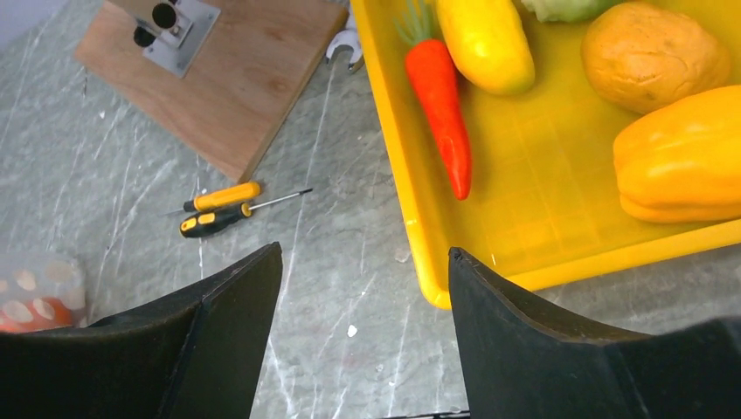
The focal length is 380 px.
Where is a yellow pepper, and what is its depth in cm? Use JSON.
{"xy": [677, 147], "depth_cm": 21.4}
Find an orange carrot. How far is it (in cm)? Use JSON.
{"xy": [428, 61], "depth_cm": 31.5}
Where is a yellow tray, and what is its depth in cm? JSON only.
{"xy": [541, 223], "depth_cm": 29.1}
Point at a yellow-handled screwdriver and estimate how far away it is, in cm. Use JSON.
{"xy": [204, 224], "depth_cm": 39.9}
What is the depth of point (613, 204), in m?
0.274
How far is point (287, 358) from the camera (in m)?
0.355
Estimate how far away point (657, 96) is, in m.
0.240
